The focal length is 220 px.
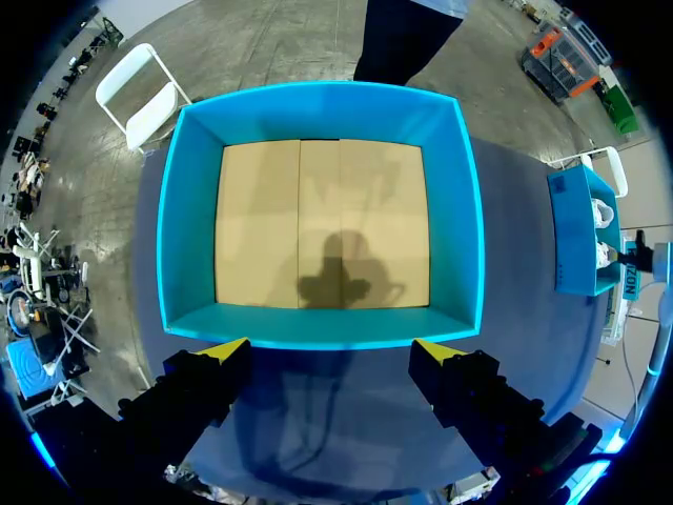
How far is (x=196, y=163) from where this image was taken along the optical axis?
0.851 feet

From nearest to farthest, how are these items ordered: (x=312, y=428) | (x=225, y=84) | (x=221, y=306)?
(x=221, y=306), (x=312, y=428), (x=225, y=84)

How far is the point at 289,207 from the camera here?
0.34 metres

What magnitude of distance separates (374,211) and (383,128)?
0.14m

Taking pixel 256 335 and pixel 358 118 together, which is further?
pixel 358 118

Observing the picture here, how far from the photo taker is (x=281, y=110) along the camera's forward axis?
25.4 cm

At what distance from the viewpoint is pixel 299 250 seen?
338 millimetres

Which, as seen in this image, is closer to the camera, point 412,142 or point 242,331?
point 242,331

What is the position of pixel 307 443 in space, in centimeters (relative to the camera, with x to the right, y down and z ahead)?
(-5.4, 38.6, 34.2)

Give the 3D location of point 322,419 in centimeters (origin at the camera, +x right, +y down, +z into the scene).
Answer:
(-2.2, 30.7, 34.2)

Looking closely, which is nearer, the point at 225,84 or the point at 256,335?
the point at 256,335

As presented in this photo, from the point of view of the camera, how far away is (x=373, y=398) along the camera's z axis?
343 millimetres

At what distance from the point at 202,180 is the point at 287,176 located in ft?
0.45

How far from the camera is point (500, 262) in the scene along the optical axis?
0.35 meters

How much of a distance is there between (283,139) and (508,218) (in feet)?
1.51

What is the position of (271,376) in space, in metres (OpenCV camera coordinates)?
(-0.109, 0.207, 0.341)

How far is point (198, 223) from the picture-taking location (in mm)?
284

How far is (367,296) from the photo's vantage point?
1.115 feet

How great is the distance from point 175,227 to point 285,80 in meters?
1.48

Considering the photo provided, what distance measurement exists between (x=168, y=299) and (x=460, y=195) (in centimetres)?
37.9

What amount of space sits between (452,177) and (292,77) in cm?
149.5

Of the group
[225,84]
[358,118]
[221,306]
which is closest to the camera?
[358,118]

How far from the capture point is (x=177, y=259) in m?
0.23
